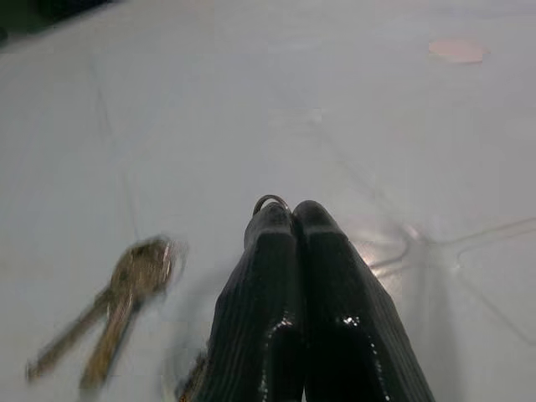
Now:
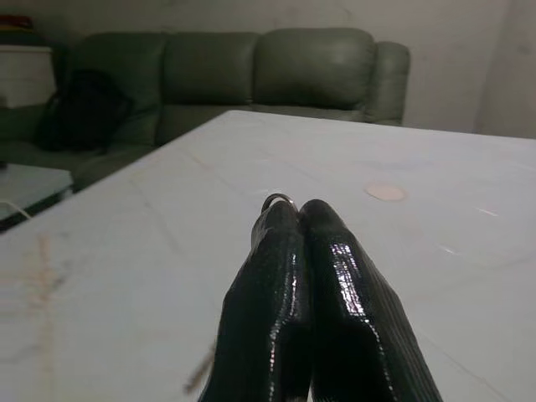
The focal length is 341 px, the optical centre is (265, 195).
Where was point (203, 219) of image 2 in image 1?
[160, 85]
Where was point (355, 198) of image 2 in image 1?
[404, 62]
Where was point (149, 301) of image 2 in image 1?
[22, 209]
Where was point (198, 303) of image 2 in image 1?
[96, 219]
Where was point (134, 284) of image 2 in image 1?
[14, 180]
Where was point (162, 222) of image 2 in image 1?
[98, 88]
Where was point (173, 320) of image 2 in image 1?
[44, 247]
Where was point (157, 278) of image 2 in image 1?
[52, 172]
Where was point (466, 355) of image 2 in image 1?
out of view
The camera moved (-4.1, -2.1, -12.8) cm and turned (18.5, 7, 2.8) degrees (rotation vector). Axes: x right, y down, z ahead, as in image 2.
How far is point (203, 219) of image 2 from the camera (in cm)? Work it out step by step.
Match in image 1: (160, 85)
Lens distortion: small
Without the rotation = (160, 85) rotated by (-18.5, -7, -2.8) degrees = (116, 203)
Shift in x = 116 − 203 = -87 px
Pixels from centre = 116 − 265 = -149 px
Depth = (focal length × move right − pixels from centre × move ahead) ÷ shift = (341 × (-4.1) − (-149) × (-12.8)) ÷ (-87) = (-1398.1 − 1907.2) ÷ (-87) = -3305.3 ÷ (-87) = 38.0 cm
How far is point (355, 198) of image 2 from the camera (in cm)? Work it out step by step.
Match in image 1: (404, 62)
Lens distortion: small
Without the rotation = (404, 62) rotated by (-18.5, -7, -2.8) degrees = (346, 176)
Shift in y = 176 − 198 = -22 px
Pixels from centre = 176 − 195 = -19 px
Depth = (focal length × move down − pixels from centre × move ahead) ÷ shift = (341 × (-2.1) − (-19) × (-12.8)) ÷ (-22) = (-716.1 − 243.2) ÷ (-22) = -959.3 ÷ (-22) = 43.6 cm
